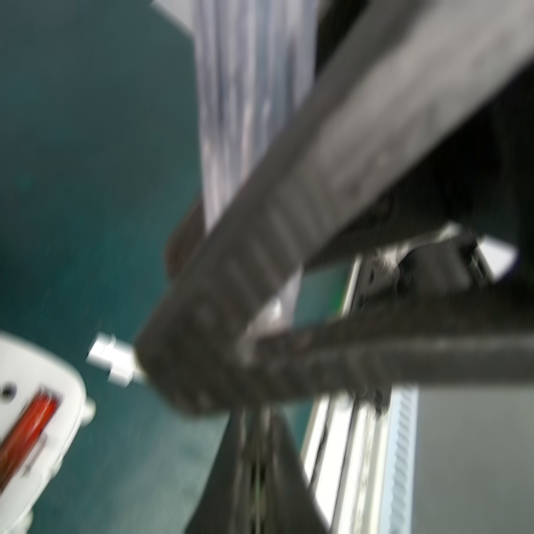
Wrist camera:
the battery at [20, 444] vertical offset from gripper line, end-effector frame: down: 75 mm
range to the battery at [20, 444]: 168 mm
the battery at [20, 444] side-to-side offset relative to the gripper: left: 134 mm
